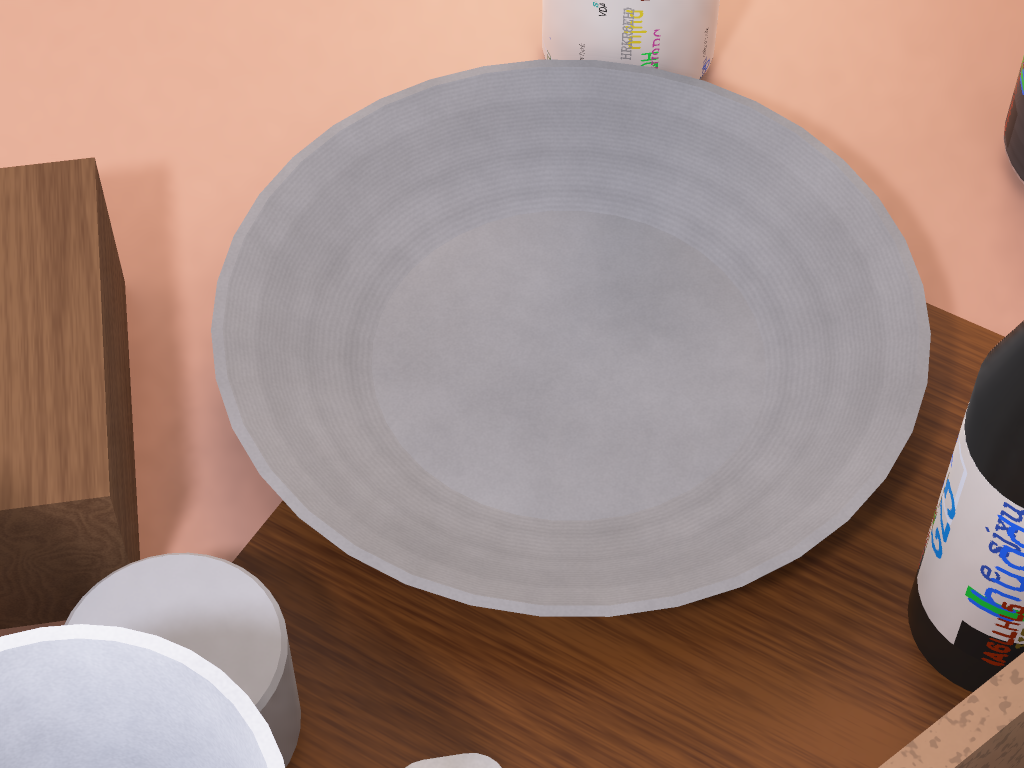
Roughly how far is the plate at [571, 338] from the point at [74, 126] in the actual scene? Answer: about 0.171 metres
Roughly how far is the point at [530, 273] from the point at [581, 62] in the actual scene? Answer: about 0.068 metres
Roughly how far is the point at [469, 403] from the point at [920, 722] in the actual scene? Answer: about 0.142 metres
Roughly how far is the point at [0, 145] from the point at [721, 215] in the actual scene? Answer: about 0.215 metres
What's the depth of the plate at [571, 338] in this frame? Answer: about 0.533 metres
